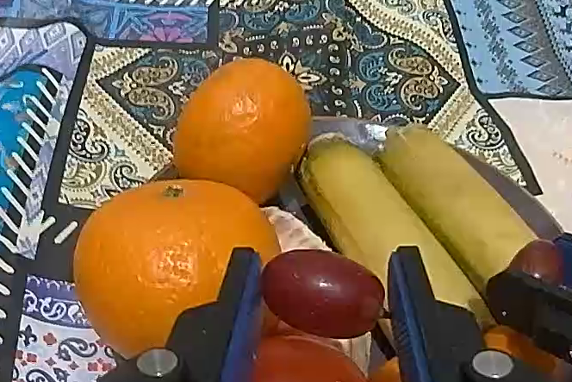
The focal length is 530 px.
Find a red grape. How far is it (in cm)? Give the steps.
Location: (320, 292)
Endpoints: (311, 334), (332, 252)
Span in the image = sqrt((332 - 311)**2 + (334 - 252)**2) = 85 px
Physical span ~ 1.9 cm
Depth = focal length * physical span / span in the image = 530 * 1.9 / 85 = 11.8 cm
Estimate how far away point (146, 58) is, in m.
0.286
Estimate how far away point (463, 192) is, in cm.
21.0
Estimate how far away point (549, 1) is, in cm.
39.0
